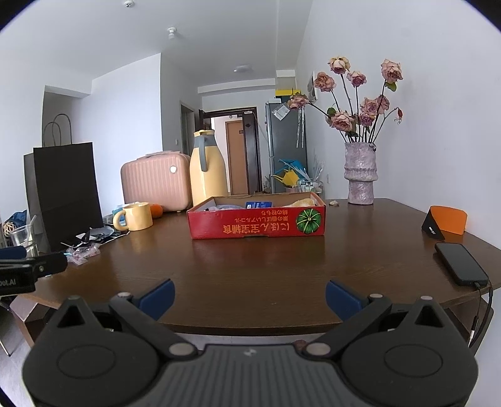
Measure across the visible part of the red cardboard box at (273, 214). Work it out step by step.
Real size ≈ 33.4 cm
Endpoints: (188, 218), (325, 213)
Size in the image = sqrt((325 - 188)^2 + (218 - 213)^2) = 137 px
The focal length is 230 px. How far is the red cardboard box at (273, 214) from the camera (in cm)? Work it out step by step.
Distance from the camera = focal length * real size / size in the image = 230 * 33.4 / 137 = 56.1 cm
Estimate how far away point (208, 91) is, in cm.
432.2
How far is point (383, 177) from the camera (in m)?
1.003
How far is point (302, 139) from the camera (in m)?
3.221
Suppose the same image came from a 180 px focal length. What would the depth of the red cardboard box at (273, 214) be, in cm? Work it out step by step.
Distance from the camera = focal length * real size / size in the image = 180 * 33.4 / 137 = 43.9 cm
